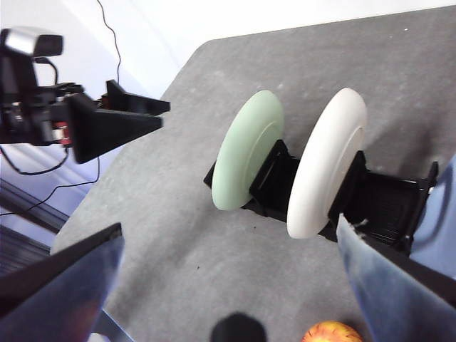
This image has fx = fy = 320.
When the plate seen at (255, 130) is moved over to the apple, does it end up farther from the camera or closer to it?
=> closer
Is the apple located right or left of the gripper in the camera view?
=> right
Regarding the picture, is the plate seen at (255, 130) down or up from the apple?
=> up
which direction should the gripper slide sideways so it gets farther from the plate seen at (255, 130)?
=> left
